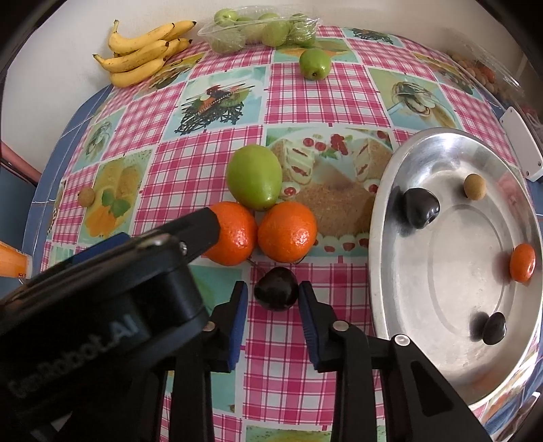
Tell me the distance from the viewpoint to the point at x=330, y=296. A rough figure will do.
5 inches

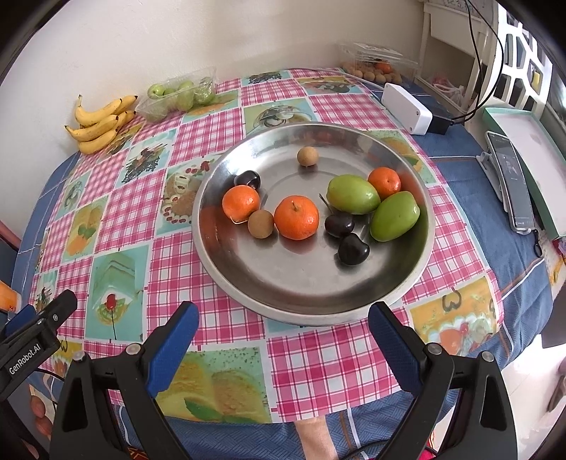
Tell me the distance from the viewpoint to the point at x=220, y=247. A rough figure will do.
8 inches

